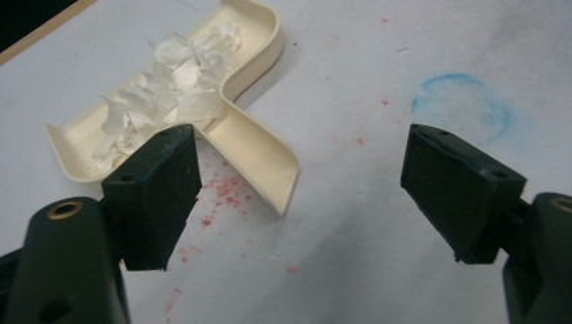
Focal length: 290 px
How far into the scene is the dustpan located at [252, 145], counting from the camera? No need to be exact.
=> Approx. 18 cm.
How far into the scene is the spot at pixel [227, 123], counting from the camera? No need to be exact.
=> Approx. 19 cm.
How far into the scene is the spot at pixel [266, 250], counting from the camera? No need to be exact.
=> Approx. 14 cm.
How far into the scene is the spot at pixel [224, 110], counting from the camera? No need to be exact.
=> Approx. 19 cm.
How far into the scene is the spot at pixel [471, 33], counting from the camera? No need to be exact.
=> Approx. 18 cm.
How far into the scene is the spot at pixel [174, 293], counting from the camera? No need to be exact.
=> Approx. 14 cm.
